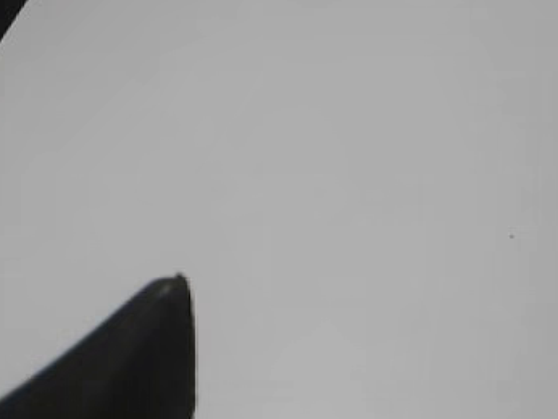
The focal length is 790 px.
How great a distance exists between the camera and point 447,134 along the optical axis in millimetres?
415

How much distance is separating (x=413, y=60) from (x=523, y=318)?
175 millimetres

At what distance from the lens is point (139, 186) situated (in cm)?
42.0

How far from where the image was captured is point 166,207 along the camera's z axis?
1.346ft

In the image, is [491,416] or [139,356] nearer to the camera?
[139,356]

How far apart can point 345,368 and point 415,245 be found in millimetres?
68

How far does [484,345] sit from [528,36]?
21.2 cm

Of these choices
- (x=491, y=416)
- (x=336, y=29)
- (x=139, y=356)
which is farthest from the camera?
(x=336, y=29)

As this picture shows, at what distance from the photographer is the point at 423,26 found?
18.66 inches

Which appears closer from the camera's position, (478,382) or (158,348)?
(158,348)

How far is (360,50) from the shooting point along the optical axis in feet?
1.52

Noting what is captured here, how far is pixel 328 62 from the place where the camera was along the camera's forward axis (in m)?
0.46

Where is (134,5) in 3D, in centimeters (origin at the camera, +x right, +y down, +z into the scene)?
(-9.3, -13.2, 51.7)

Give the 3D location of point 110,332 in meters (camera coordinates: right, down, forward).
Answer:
(-0.020, 0.015, 0.103)

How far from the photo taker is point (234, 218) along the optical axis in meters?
0.40

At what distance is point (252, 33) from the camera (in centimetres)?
48.5

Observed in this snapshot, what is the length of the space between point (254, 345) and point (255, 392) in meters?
0.02

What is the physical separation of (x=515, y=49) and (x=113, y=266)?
25.5 centimetres

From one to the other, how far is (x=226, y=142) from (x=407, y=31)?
134 mm

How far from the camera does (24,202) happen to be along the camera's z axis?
1.388ft

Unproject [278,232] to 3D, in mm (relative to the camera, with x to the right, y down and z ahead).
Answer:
(0, 11, 394)

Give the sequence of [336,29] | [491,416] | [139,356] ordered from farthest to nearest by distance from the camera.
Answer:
[336,29] → [491,416] → [139,356]
